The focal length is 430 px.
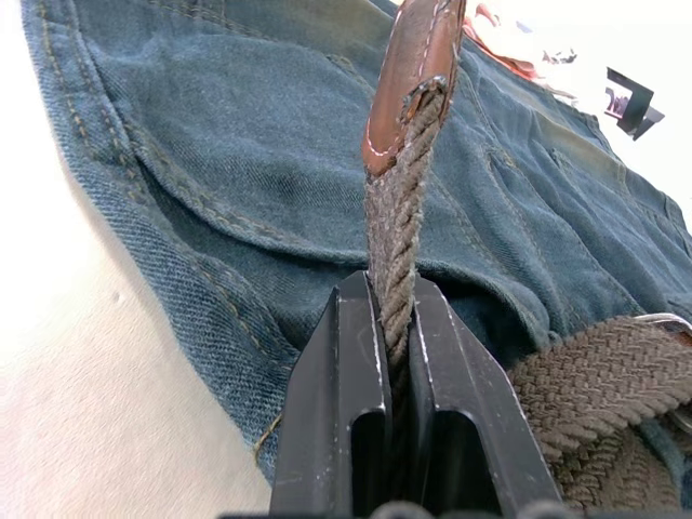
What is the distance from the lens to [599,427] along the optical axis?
8.8 centimetres

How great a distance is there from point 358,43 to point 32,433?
0.872ft

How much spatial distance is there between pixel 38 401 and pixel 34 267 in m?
0.031

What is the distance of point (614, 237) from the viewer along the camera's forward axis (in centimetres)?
23.9

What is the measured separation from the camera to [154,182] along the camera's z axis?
0.119 m

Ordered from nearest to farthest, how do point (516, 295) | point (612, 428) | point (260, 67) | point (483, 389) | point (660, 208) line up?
point (483, 389), point (612, 428), point (516, 295), point (260, 67), point (660, 208)

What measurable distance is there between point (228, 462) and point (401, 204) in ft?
0.209

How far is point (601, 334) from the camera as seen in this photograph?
113mm

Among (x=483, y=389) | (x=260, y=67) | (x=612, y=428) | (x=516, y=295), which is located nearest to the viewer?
(x=483, y=389)

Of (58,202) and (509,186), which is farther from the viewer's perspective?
(509,186)

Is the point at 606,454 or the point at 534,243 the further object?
the point at 534,243

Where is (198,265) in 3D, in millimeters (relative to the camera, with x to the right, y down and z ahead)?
(-36, 2, 103)

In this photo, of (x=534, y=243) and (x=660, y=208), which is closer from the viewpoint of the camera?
(x=534, y=243)

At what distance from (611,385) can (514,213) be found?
4.86 inches

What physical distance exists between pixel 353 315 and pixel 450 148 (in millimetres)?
191

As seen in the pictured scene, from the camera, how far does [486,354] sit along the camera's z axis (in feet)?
0.222

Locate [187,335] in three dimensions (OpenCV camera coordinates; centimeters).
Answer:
(-3.5, 1.7, 9.6)

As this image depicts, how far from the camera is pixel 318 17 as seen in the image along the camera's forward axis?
0.262 metres

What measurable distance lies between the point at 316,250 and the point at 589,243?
0.176m

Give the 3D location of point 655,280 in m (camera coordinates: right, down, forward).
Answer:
(0.172, 0.012, 0.231)

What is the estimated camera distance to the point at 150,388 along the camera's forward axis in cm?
9.1

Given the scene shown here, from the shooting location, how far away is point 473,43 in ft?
1.608

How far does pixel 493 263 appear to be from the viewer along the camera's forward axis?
17.5 centimetres
